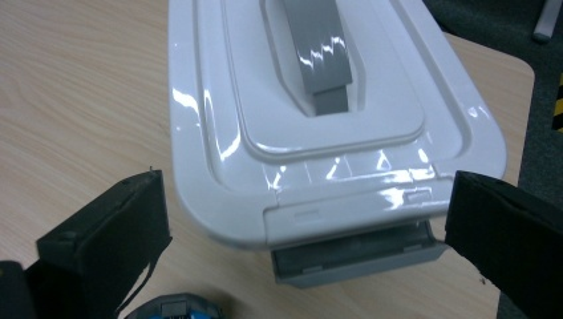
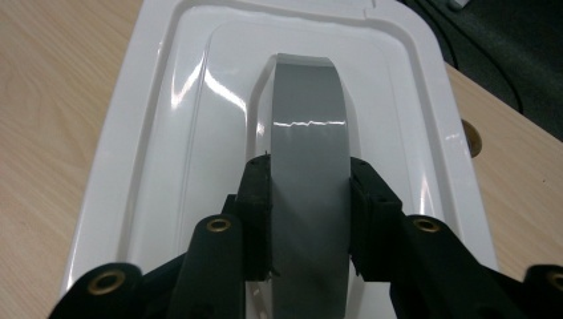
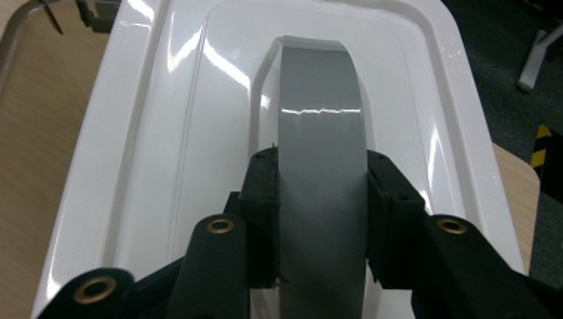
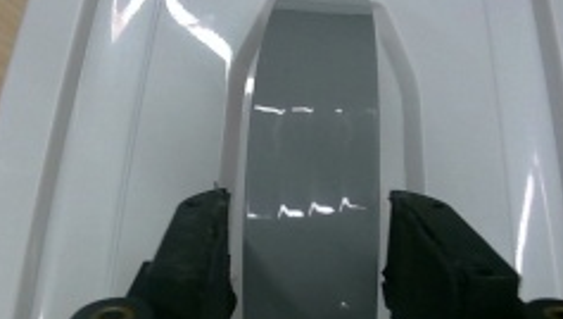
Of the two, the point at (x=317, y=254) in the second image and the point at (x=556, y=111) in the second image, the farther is the point at (x=556, y=111) in the second image.
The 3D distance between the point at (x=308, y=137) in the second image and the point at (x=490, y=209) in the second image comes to 28.3cm.
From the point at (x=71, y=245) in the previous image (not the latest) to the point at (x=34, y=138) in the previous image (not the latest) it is 26.2cm.
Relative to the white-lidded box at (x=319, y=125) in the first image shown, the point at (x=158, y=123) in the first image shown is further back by 15.1cm.
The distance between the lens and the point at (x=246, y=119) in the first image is 15.1cm.
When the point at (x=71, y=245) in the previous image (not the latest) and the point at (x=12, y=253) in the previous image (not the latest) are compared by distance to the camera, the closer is the point at (x=71, y=245) in the previous image (not the latest).
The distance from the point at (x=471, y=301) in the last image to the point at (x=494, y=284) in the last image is 0.4cm.
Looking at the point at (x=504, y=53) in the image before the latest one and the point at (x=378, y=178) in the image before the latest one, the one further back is the point at (x=504, y=53) in the image before the latest one.
